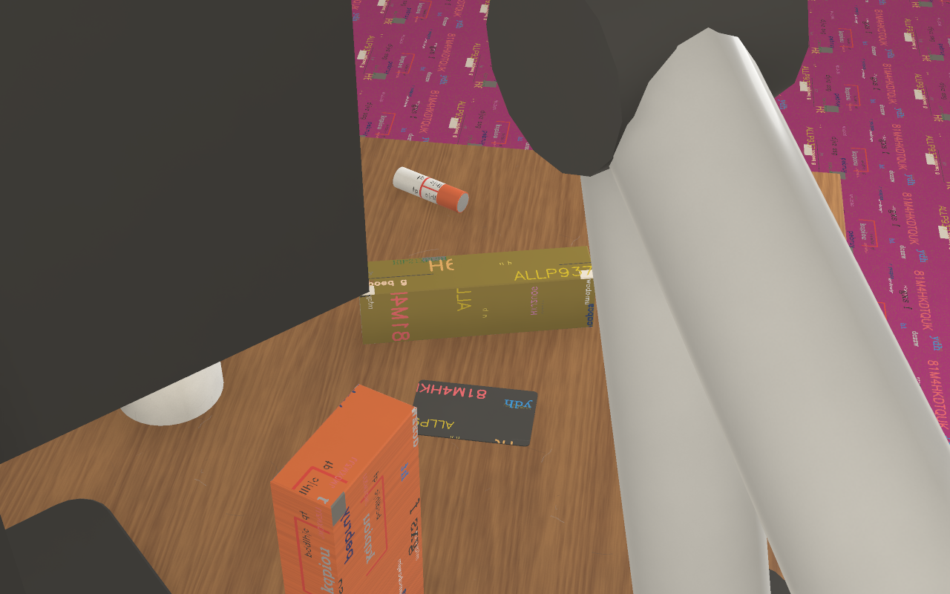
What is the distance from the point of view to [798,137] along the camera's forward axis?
272.5 cm

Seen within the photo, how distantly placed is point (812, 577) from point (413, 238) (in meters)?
0.761

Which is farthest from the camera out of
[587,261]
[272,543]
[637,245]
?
[587,261]

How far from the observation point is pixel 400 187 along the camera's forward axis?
3.954 feet

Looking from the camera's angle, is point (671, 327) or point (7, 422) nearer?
point (671, 327)

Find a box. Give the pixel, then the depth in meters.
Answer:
(478, 295), 1.047 meters

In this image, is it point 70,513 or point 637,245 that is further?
point 70,513

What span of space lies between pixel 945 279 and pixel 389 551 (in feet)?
5.965

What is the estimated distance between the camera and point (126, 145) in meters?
0.712

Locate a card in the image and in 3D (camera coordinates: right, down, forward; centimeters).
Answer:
[475, 413], at (0.0, 8.1, 101.1)

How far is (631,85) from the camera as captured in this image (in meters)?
0.497

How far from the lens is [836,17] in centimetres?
307.2

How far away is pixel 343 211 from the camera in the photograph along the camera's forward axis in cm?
82.9

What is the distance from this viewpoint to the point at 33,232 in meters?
0.705

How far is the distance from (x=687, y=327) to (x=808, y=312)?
1.74 inches

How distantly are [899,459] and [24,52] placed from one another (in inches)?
16.86

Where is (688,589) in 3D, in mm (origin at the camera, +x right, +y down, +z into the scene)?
(93, 128, 630)

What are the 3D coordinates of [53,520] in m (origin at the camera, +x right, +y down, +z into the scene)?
(-0.270, 0.143, 0.925)

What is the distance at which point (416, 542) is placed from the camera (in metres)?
0.831
